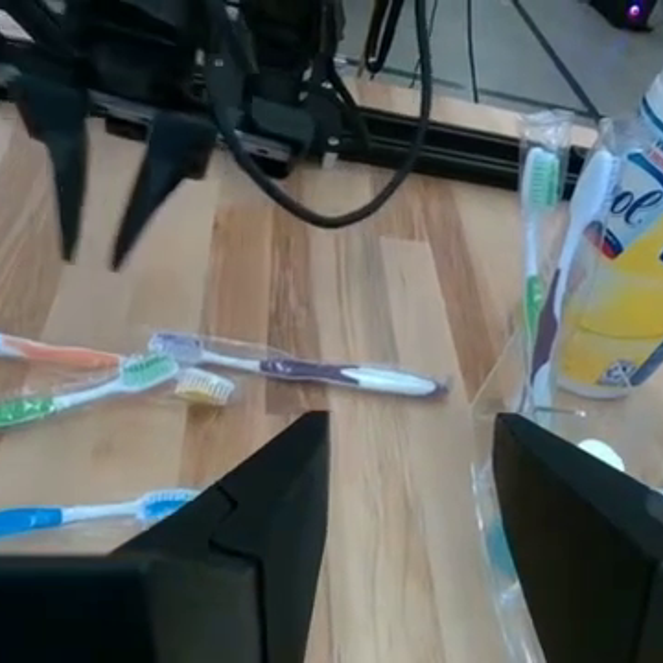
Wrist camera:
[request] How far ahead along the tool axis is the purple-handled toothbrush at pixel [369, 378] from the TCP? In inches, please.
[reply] 9.5
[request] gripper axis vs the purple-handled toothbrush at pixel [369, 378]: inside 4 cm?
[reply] No.
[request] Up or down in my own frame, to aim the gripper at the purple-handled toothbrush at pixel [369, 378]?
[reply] down
